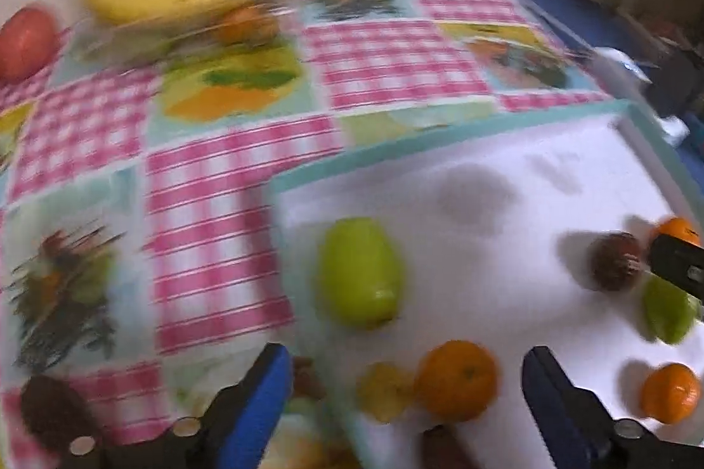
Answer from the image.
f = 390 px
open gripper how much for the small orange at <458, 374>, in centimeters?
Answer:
3.6cm
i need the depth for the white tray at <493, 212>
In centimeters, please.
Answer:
22.5cm
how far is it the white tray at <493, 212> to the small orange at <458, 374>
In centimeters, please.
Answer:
10.7cm
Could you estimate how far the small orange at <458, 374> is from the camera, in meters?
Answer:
0.152m
